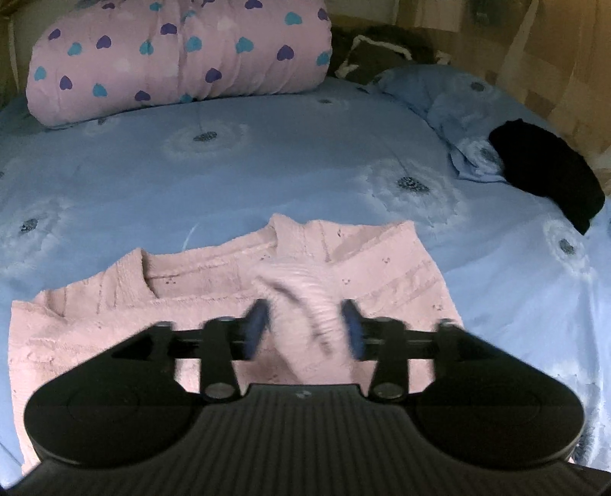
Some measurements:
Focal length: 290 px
**Question:** Work out how far the spot at (370, 347) is from the camera's viewpoint. Reply in plain English.
**Answer:** Roughly 0.094 m.

**Question:** What's the distance to the spot at (482, 65) from the camera position? Reply in plain English.
**Answer:** 0.681 m from the camera.

**Question:** What's the depth of the spot at (392, 83) in this frame? Reply in plain English.
**Answer:** That's 0.770 m.

**Question:** whats closer to the camera the spot at (468, 292) or the spot at (282, 149)
Reply in plain English.
**Answer:** The nearer one is the spot at (468, 292).

**Question:** camera to the spot at (220, 183) distance pls
Reply in plain English.
**Answer:** Close to 0.376 m.

**Question:** i need the depth for the spot at (179, 263)
Reply in plain English.
**Answer:** The spot at (179, 263) sits about 0.259 m away.

